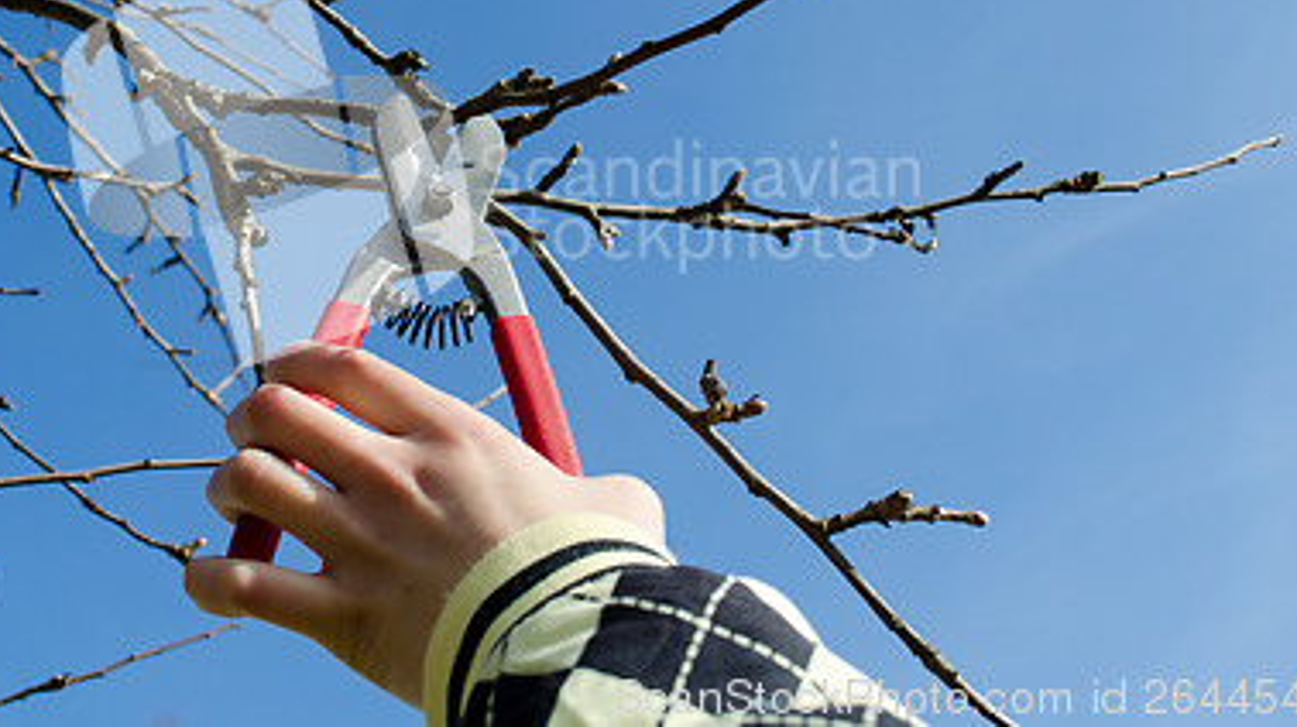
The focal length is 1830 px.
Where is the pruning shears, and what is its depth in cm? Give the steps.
Pixel: (437, 248)
Edge pixels: (269, 560), (464, 121)
Span in pixels = sqrt((464 - 269)^2 + (560 - 121)^2) = 480 px
True span ≈ 20.0 cm
Depth = focal length * true span / span in pixels = 1830 * 20.0 / 480 = 76.2 cm
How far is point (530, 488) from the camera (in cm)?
53.4
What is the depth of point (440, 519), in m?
0.529
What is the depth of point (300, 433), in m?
0.549
